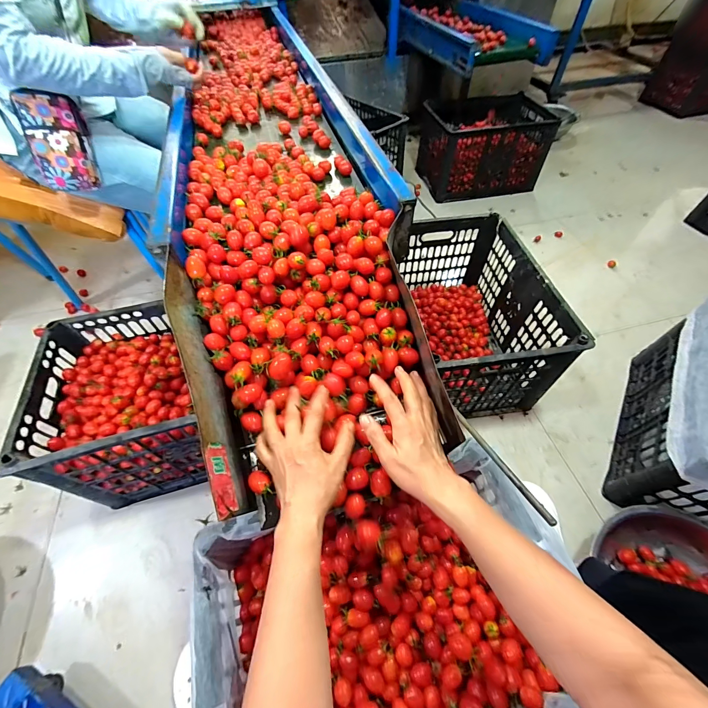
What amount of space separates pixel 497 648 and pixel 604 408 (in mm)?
662

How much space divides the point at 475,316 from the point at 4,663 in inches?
49.93

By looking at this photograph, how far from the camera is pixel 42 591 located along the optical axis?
2.098ft

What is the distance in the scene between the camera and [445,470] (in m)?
0.352

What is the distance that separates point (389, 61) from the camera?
1411mm

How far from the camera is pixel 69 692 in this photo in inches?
21.62

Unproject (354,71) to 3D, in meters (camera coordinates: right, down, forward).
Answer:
(0.001, -1.282, 1.449)

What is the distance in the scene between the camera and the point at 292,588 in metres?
0.293

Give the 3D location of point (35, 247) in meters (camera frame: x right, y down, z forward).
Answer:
(-0.915, -0.307, 0.917)

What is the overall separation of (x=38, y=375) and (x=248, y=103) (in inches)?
29.08

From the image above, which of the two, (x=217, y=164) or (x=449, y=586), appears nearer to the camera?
(x=449, y=586)

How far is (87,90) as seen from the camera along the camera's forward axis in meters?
0.623

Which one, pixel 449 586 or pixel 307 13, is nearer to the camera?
pixel 449 586

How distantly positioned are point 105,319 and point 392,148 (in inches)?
47.21

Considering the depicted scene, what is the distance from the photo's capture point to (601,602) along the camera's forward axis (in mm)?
277

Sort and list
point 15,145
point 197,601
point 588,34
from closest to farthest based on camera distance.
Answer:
point 197,601, point 15,145, point 588,34

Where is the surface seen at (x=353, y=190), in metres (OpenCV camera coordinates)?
(-0.001, -0.265, 0.517)

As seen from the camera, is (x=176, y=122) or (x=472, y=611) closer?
(x=472, y=611)

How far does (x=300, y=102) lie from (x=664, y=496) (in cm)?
115.3

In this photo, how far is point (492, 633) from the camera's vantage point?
0.449 metres

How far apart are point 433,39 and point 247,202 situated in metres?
1.219

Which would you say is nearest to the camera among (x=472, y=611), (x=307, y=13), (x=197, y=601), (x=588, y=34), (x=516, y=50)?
(x=197, y=601)

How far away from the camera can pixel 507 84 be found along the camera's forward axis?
1.507 m
